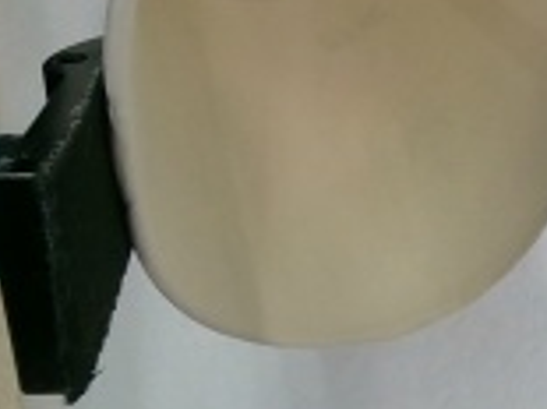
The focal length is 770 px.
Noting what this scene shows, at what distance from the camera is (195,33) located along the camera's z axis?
0.137m

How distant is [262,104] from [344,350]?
0.084 m

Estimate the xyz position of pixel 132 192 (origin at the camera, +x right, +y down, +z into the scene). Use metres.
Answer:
(-0.016, -0.002, 0.089)

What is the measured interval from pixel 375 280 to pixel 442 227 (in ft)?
0.042

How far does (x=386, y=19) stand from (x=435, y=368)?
0.092m

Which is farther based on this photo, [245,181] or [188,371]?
[188,371]

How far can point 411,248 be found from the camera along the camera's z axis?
0.110 metres

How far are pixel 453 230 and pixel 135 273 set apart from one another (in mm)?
106

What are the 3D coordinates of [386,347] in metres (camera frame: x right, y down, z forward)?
(0.027, 0.034, 0.189)

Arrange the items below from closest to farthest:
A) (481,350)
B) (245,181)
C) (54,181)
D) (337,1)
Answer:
(54,181) < (245,181) < (337,1) < (481,350)

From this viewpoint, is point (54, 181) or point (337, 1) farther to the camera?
point (337, 1)

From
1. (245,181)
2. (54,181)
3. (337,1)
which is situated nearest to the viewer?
(54,181)

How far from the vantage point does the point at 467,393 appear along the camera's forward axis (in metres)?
0.186

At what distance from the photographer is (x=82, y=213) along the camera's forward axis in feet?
0.262

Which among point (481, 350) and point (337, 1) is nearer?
point (337, 1)

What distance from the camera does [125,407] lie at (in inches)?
7.38

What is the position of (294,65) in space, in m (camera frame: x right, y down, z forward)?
(0.004, -0.025, 0.136)

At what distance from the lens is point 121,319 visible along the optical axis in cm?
19.3

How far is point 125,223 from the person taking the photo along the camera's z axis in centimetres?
9.2

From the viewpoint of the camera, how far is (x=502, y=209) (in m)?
0.106

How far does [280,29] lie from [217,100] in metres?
0.027

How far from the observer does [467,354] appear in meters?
0.189

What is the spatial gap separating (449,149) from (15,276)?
67 millimetres
